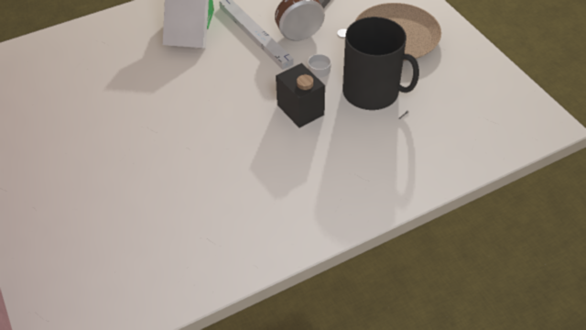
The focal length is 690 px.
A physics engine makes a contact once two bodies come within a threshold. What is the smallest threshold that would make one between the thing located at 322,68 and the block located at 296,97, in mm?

approximately 43 millimeters

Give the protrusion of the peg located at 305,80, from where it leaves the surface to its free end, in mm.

approximately 8 millimeters

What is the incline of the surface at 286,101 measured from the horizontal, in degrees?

approximately 90°

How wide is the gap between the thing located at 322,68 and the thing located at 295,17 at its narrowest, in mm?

approximately 61 millimeters

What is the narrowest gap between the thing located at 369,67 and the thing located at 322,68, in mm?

approximately 32 millimeters

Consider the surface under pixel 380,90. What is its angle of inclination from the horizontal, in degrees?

approximately 90°

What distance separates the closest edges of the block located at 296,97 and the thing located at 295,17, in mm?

approximately 123 millimeters

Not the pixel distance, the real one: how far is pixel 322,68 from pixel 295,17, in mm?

approximately 100 millimeters

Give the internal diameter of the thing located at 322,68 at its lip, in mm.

approximately 37 millimeters

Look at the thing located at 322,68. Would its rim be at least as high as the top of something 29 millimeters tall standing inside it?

no

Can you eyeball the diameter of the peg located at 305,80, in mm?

approximately 25 millimeters

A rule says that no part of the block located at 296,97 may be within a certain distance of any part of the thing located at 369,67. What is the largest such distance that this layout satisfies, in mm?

approximately 50 millimeters

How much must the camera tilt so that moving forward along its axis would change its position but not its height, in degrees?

approximately 50°

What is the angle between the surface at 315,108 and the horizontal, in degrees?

approximately 90°

